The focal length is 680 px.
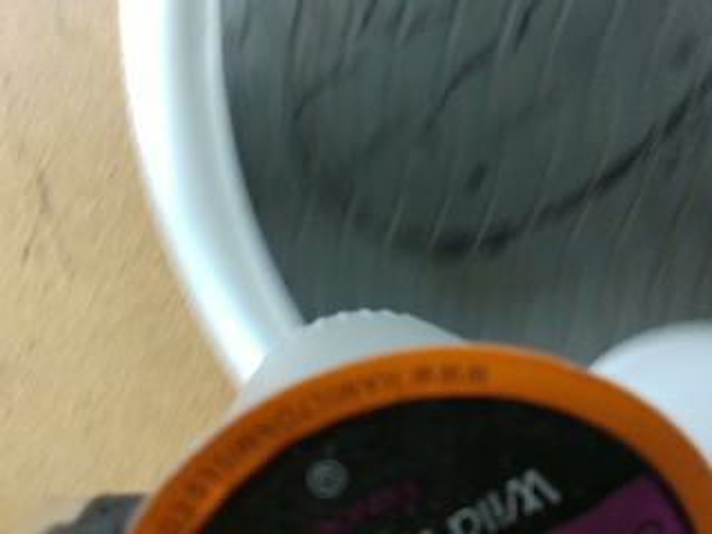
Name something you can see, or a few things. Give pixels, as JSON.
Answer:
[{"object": "small coffee pod", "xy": [412, 446]}]

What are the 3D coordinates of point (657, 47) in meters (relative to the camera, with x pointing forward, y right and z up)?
(0.130, 0.055, 0.041)

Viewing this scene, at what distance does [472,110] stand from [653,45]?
0.116ft

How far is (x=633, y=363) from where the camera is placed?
149mm

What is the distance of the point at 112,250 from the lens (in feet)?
1.17

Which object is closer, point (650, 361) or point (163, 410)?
point (650, 361)

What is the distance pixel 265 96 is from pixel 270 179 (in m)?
0.02

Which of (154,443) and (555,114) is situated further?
(154,443)

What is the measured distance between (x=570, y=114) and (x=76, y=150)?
27.1 centimetres

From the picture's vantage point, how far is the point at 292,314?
15.9cm

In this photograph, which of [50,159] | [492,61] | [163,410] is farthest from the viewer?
[163,410]

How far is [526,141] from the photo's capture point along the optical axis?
139 mm

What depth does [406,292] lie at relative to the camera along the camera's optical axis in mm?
155

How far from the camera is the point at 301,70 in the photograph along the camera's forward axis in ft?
0.45

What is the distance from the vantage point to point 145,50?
12.9 cm

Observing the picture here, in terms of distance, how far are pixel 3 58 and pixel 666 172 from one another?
304mm

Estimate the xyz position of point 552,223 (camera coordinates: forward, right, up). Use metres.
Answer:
(0.146, 0.040, 0.009)

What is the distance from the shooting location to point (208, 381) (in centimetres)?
38.4
